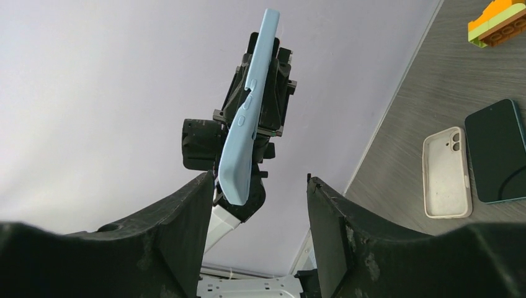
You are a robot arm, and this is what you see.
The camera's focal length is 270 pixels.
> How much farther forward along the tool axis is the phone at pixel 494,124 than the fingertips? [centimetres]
approximately 19.7 cm
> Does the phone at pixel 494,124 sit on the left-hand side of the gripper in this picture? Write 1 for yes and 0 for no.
0
